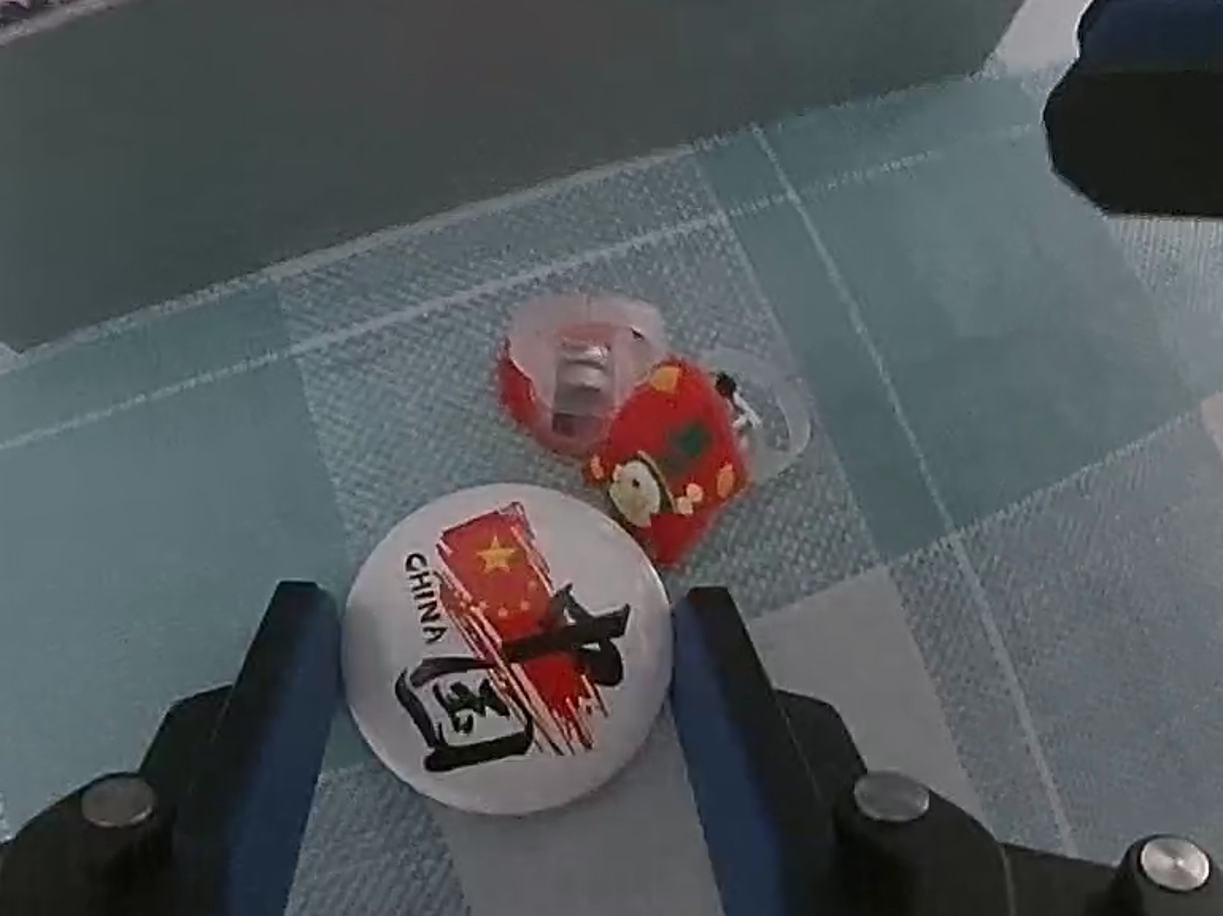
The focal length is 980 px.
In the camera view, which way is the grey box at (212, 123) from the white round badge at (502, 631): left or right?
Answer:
left
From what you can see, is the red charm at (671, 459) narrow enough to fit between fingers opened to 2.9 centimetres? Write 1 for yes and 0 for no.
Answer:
1
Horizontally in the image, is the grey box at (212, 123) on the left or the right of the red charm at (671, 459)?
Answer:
left
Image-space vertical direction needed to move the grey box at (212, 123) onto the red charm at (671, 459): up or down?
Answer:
down
